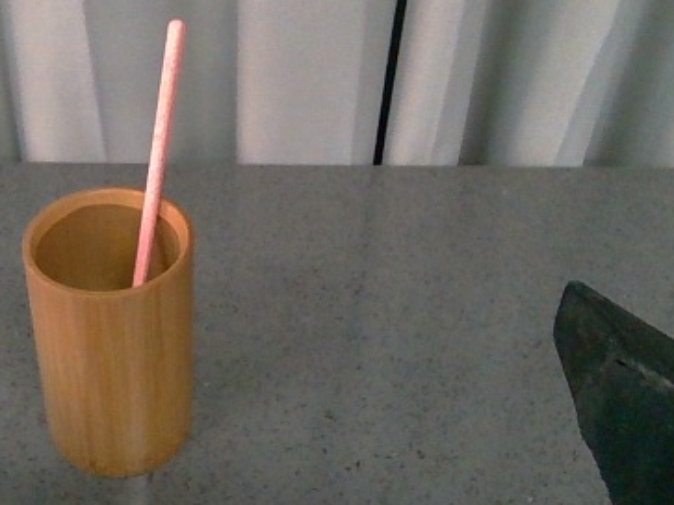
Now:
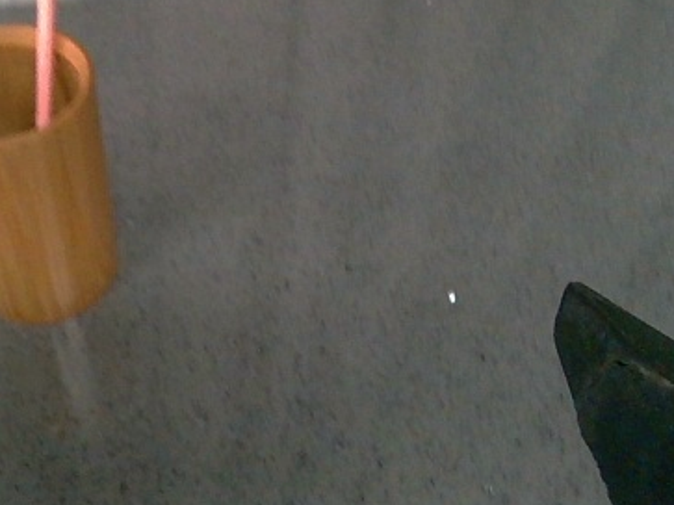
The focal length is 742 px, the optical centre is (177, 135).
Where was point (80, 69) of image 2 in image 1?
[180, 232]
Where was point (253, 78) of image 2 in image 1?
[331, 253]
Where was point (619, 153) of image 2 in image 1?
out of view
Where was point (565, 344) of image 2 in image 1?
on the gripper
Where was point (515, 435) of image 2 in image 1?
out of view
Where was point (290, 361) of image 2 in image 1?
out of view
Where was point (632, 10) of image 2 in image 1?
out of view
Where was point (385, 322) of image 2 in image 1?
out of view
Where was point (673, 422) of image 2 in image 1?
on the gripper
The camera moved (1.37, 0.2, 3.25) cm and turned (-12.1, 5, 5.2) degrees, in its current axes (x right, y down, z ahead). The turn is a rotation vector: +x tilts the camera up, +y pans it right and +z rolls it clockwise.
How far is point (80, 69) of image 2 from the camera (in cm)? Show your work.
In image 1: (180, 232)
Lens distortion: small
With the camera's turn undone = (180, 232) rotated by (12.1, -5, -5.2) degrees = (117, 77)
Disparity in x = 117 - 80 = 37 px
Pixels from centre = 117 - 177 = -60 px
Depth = (focal length · move right - pixels from centre · move ahead) / disparity = (742 · 1.37 - (-60) · 3.25) / 37 = (1016.54 - (-195)) / 37 = 1211.54 / 37 = 32.7 cm
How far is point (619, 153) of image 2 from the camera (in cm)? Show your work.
In image 1: out of view, so can't triangulate
Estimated depth ≈ 45.6 cm
